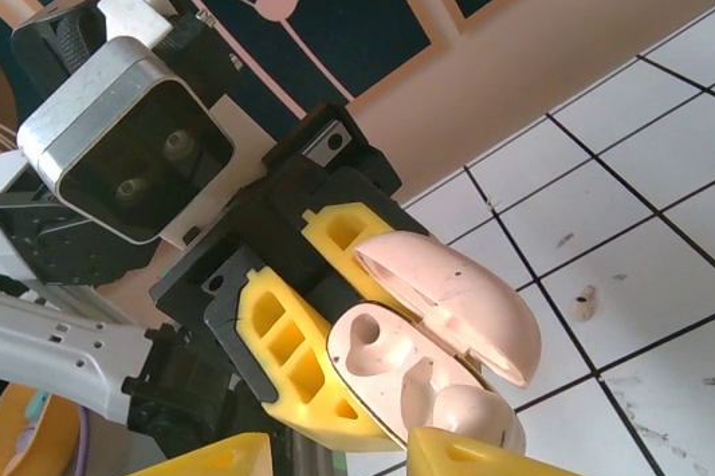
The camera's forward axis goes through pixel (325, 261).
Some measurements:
Q: Roughly where is the white tile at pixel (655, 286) relative to the camera, in meters? Use x right, y down, z forward for the axes and give x, y, z.
A: 0.226, 0.017, 0.361
Q: Output the position of the lid relative to the camera: x, y, z in meters, axes x right, y down, z forward.
A: 0.030, 0.009, 0.113
